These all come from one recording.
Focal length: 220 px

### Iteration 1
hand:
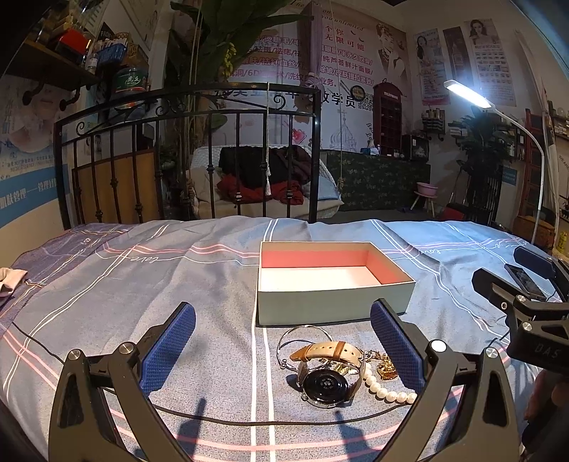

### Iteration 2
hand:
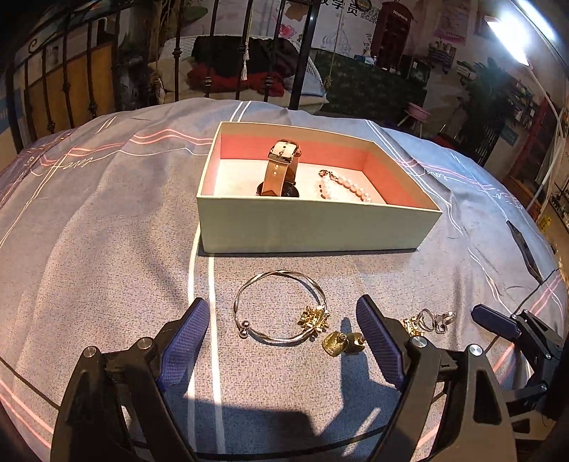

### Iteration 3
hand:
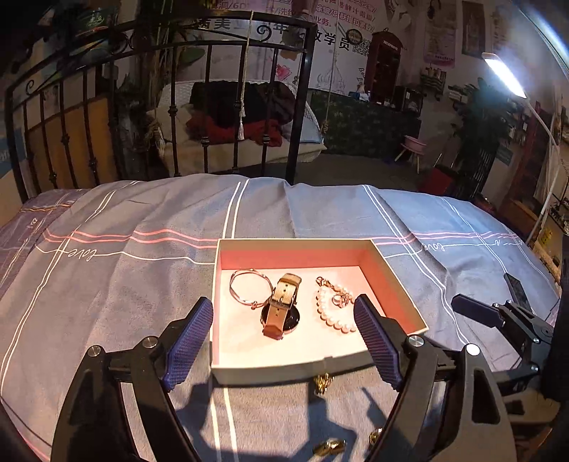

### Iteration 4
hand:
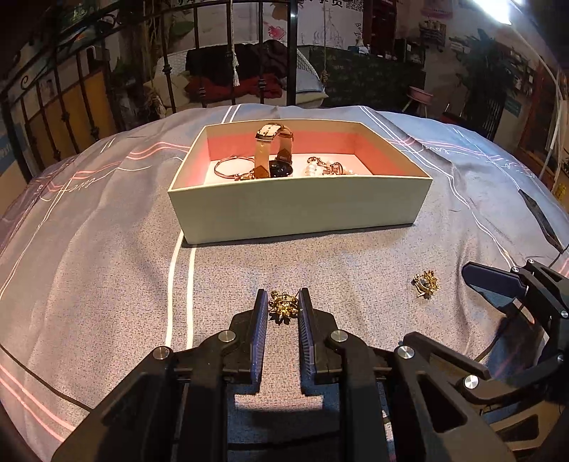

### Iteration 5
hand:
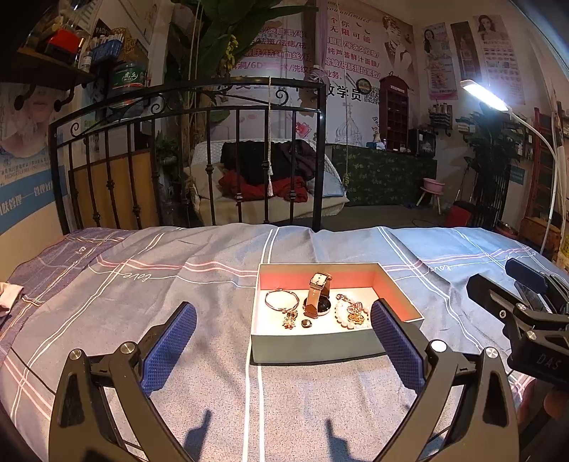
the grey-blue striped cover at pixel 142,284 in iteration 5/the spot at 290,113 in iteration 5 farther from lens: The spot at 290,113 in iteration 5.
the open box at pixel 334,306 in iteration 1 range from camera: 23.7 centimetres.
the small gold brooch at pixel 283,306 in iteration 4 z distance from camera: 12.2 centimetres.
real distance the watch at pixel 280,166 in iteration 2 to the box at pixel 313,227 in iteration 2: 5.7 centimetres.
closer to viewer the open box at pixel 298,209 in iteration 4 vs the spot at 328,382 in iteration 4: The spot at 328,382 in iteration 4.
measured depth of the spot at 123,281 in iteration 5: 32.5 centimetres.
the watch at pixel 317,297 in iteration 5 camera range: 27.7 centimetres.
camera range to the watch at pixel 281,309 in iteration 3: 18.0 centimetres.
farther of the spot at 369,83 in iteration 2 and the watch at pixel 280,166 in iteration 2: The spot at 369,83 in iteration 2.
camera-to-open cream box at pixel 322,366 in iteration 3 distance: 15.2 centimetres.
